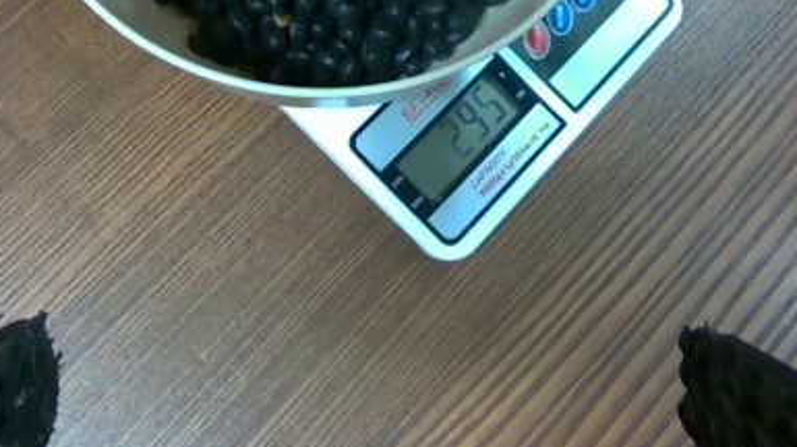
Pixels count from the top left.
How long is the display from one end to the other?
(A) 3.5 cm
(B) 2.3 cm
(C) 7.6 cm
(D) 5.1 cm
D
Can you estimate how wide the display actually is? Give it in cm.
2.1 cm
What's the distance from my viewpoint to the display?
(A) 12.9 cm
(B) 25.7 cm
B
